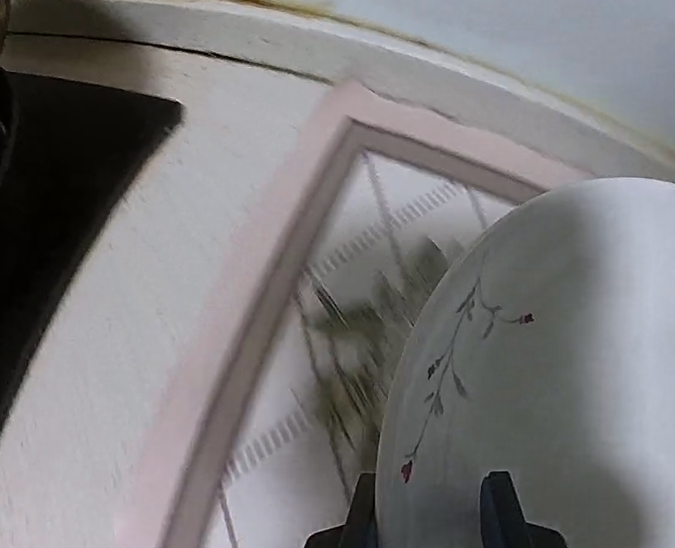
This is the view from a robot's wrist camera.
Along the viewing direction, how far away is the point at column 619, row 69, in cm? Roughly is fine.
26
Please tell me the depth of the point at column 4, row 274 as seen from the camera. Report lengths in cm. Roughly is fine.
28
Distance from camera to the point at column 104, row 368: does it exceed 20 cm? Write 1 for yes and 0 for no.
1
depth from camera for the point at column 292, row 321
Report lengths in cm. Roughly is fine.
28
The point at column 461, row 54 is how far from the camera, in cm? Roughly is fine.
31
